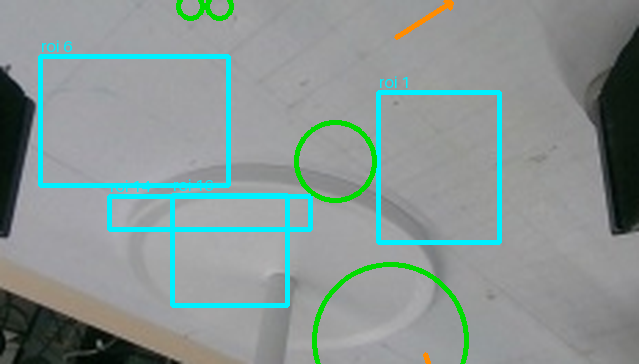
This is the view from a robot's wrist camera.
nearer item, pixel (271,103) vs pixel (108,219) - Pixel (271,103).
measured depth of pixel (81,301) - 49 cm.
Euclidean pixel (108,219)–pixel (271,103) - 15 cm.
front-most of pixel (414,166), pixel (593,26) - Pixel (593,26).
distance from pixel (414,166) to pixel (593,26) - 11 cm.
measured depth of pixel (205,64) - 28 cm.
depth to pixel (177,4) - 26 cm.
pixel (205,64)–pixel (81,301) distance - 29 cm.
